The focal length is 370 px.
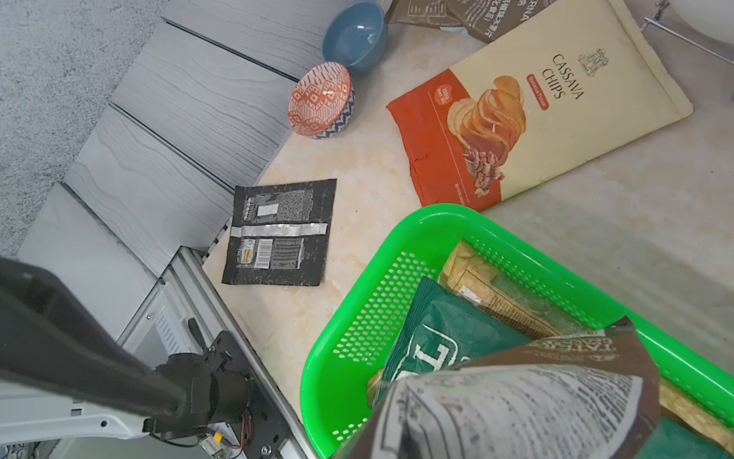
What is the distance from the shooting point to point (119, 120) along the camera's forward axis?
57.1 centimetres

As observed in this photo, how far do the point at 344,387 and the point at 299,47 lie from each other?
507 mm

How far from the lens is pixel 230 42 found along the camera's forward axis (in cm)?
58.6

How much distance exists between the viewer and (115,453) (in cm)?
65.4

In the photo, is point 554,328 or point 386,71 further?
point 386,71

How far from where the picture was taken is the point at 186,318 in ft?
2.08

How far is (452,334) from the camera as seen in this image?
1.106ft

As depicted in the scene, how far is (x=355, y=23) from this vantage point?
61.2 centimetres

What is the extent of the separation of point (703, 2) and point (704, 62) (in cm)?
6.5

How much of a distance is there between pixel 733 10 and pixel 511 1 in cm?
23.8

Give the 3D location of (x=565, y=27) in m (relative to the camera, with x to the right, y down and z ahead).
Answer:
(0.235, -0.220, 0.425)

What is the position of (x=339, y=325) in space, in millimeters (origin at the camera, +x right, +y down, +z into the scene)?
(-28, 95, 389)

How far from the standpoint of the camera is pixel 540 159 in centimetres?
40.9

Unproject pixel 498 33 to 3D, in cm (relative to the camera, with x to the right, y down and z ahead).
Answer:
(17.3, -23.8, 47.7)

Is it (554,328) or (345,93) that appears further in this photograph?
(345,93)

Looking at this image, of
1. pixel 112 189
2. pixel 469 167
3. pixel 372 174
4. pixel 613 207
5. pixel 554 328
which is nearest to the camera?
pixel 554 328

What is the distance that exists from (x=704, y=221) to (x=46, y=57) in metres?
0.76

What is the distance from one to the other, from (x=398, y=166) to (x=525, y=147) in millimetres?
173

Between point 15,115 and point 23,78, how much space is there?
0.05 meters

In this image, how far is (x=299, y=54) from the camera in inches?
25.13

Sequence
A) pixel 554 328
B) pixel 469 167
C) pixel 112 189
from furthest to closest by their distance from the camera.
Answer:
1. pixel 112 189
2. pixel 469 167
3. pixel 554 328

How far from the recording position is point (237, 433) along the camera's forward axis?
0.51m

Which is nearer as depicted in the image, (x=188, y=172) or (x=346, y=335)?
(x=346, y=335)
